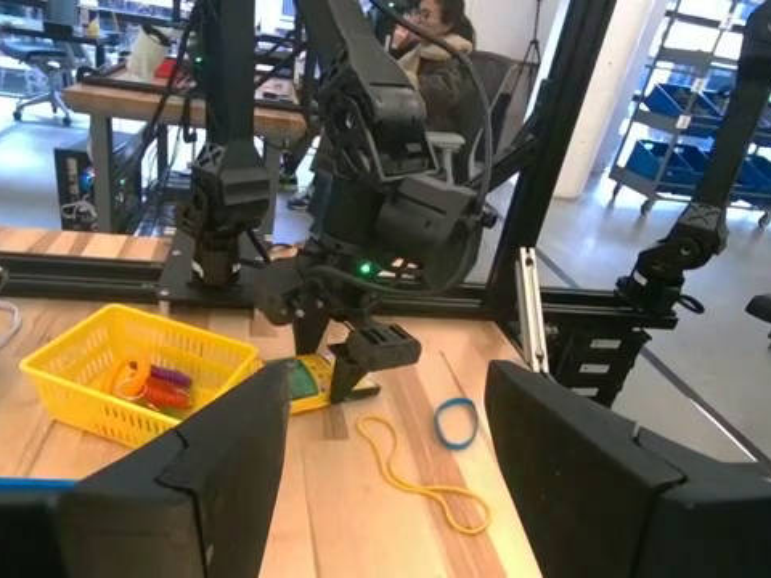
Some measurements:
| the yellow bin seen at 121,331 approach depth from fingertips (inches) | 13.6 |
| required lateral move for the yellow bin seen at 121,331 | left |
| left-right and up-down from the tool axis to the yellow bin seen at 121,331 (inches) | left by 8.7, down by 5.6 |
